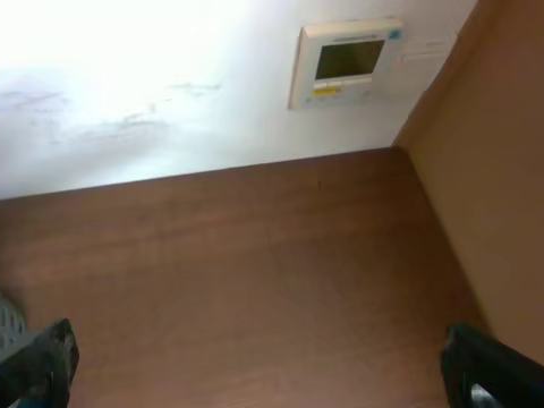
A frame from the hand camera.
Of the spot at pixel <144, 149> and the spot at pixel <509, 192>, which lies nearer to the camera? The spot at pixel <509, 192>
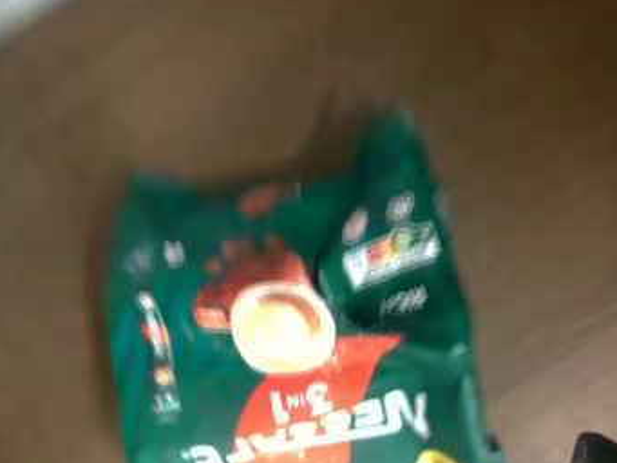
Of the spot at pixel <565, 425> and the spot at pixel <239, 75>, which lies nearer to the camera? The spot at pixel <565, 425>
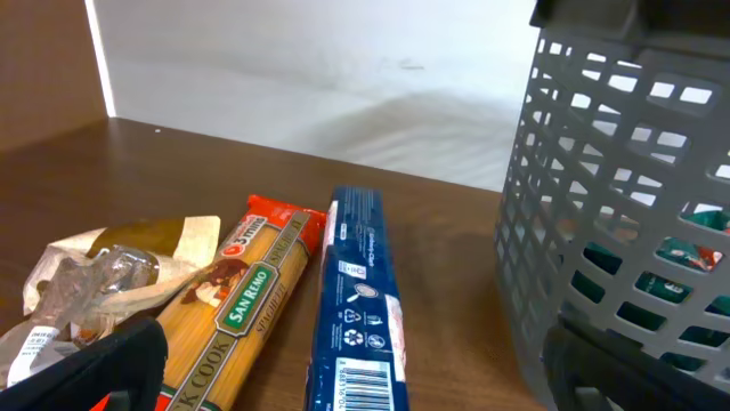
Of the spot at pixel <370, 227> and the spot at pixel <642, 101>, which lies nearer to the camera? The spot at pixel <642, 101>
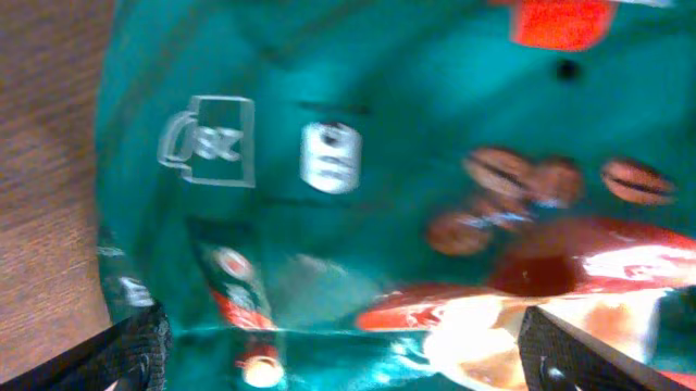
Of the spot at pixel <17, 211> and the spot at pixel <39, 367>, which lies nearer to the camera? The spot at pixel <39, 367>
